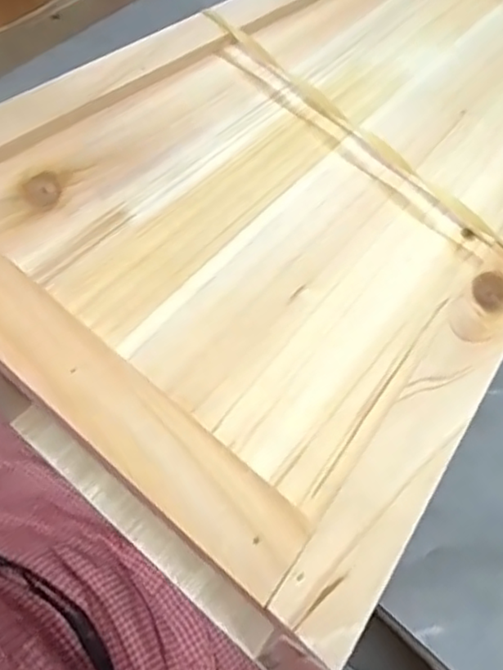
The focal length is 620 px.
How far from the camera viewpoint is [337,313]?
257mm

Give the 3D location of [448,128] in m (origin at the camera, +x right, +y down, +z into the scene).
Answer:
(0.108, -0.113, 0.316)

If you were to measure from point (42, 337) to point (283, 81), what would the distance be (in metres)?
0.188

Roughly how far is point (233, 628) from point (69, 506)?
0.666 feet

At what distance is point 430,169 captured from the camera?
0.300 m

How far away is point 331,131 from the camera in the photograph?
31.0 cm

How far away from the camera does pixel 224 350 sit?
0.246 metres

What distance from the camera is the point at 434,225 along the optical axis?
11.12 inches

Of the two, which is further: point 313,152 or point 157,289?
point 313,152

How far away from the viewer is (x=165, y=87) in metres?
0.313

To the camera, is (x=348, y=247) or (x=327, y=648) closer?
(x=327, y=648)

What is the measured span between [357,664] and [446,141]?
0.625 m

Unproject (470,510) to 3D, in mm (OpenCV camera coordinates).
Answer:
(157, 122, 452)

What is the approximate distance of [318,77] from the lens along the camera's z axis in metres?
0.328

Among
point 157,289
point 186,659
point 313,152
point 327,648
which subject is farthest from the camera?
point 186,659

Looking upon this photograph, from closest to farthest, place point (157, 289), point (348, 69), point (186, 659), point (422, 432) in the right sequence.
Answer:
1. point (422, 432)
2. point (157, 289)
3. point (348, 69)
4. point (186, 659)

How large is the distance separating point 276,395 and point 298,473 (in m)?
0.029

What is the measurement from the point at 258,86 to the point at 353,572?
240 mm

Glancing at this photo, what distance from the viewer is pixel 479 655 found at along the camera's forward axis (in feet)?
1.402

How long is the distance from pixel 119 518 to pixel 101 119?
0.263 meters

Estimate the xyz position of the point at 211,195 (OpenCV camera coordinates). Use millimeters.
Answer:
(-18, -65, 284)

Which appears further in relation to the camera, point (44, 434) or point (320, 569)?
point (44, 434)

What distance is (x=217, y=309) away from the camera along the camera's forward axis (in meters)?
0.255
